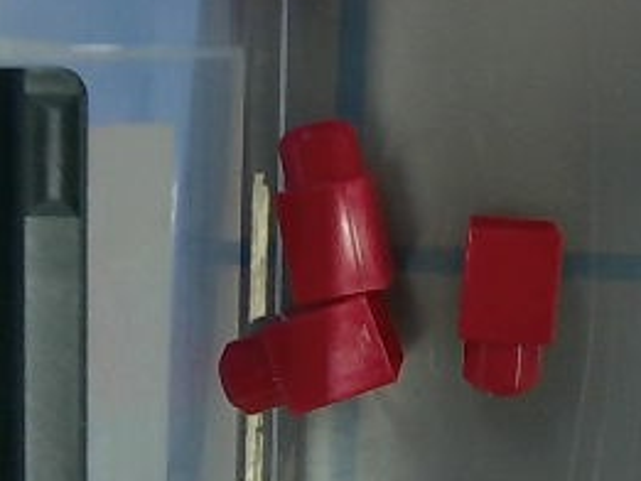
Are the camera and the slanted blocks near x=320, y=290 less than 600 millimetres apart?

yes

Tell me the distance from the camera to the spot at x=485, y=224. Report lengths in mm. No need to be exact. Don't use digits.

three hundred sixty-eight millimetres

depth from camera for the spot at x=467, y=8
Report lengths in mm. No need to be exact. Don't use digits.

three hundred eighty-nine millimetres

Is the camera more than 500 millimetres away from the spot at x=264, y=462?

no

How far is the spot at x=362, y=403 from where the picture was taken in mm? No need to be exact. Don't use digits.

four hundred twelve millimetres

